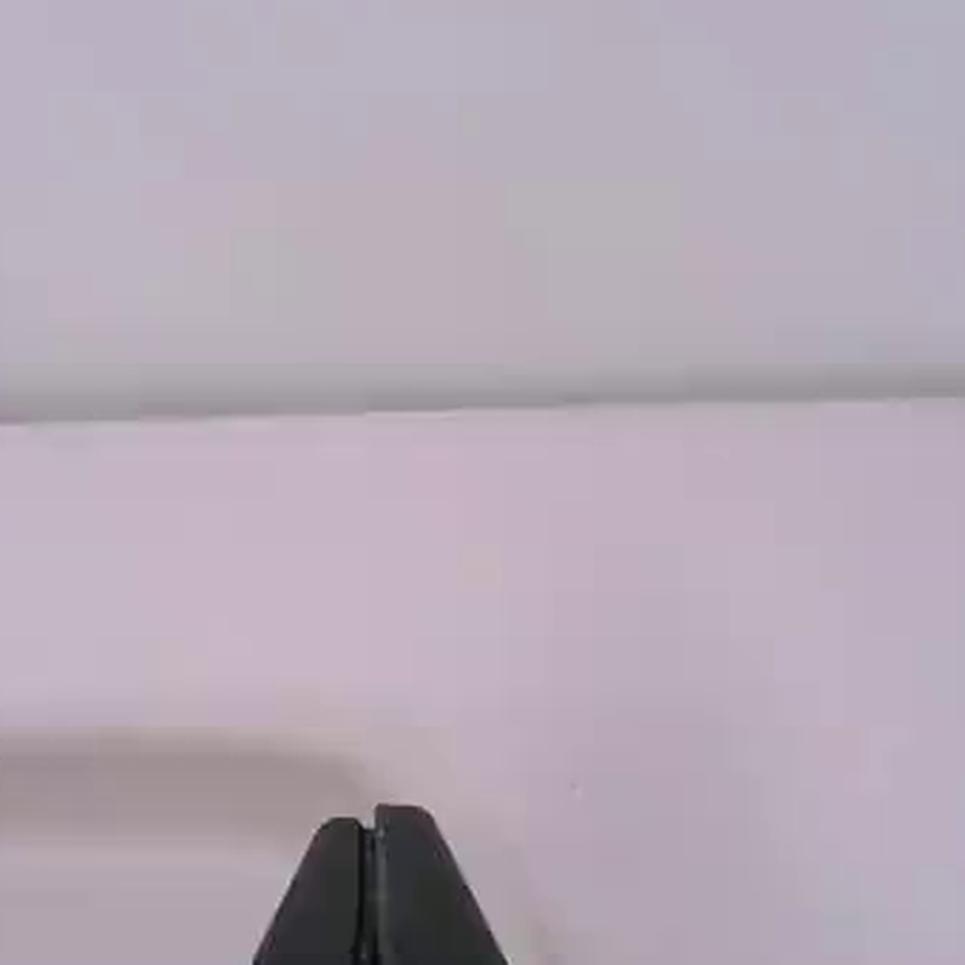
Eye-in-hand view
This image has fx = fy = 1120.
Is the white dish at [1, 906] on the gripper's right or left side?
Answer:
Left!
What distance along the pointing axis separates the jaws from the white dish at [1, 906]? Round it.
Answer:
16 centimetres.
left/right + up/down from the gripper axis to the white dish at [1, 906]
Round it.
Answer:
Left by 11 centimetres, down by 18 centimetres.
